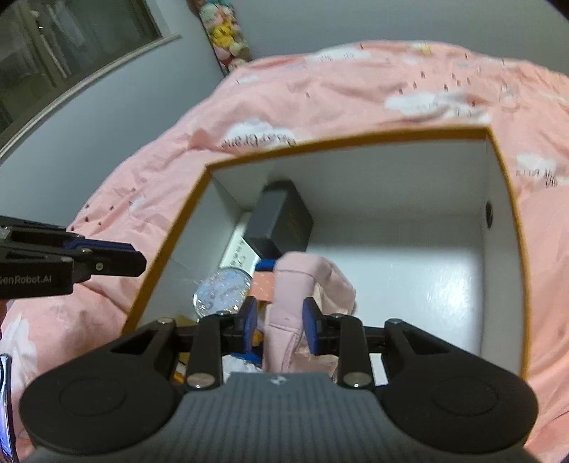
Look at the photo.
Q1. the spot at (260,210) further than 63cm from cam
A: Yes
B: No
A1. B

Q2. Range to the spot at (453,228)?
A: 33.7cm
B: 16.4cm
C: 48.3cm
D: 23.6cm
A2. D

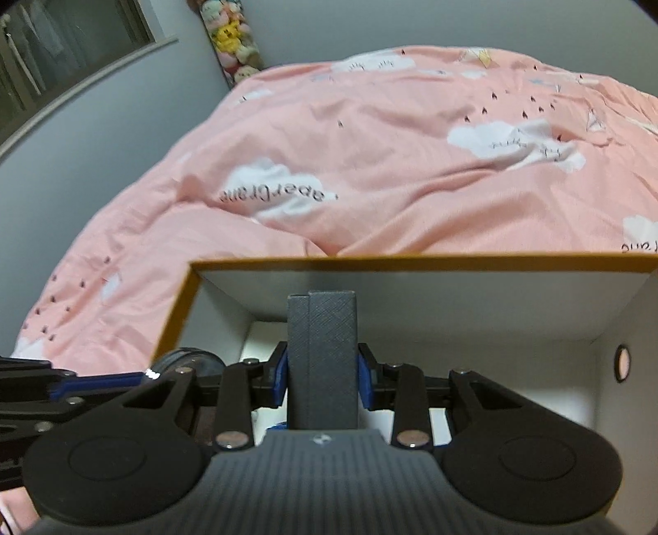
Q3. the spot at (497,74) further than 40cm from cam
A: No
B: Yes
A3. B

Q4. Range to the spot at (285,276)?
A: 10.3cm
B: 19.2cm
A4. B

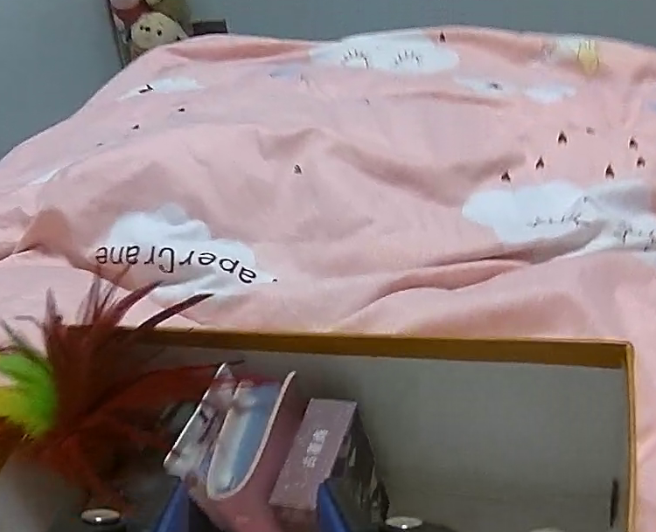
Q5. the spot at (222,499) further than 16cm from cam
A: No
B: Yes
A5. B

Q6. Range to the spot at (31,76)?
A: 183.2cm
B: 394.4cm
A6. A

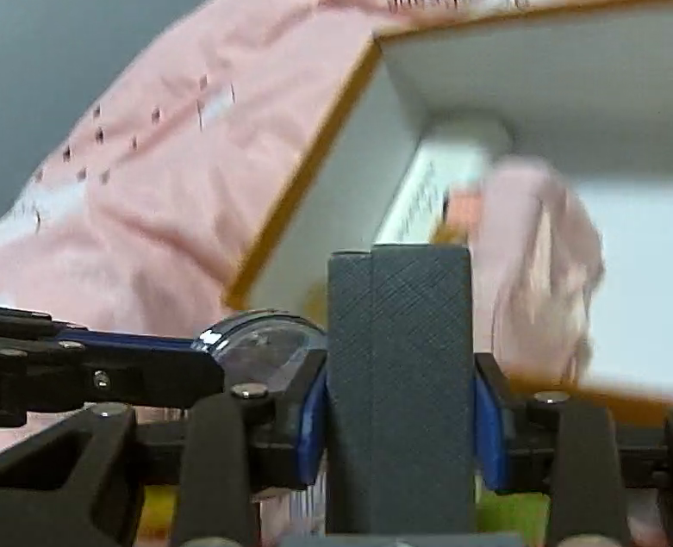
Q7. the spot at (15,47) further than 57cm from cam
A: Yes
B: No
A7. A

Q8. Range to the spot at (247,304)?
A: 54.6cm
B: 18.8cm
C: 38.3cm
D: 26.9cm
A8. C

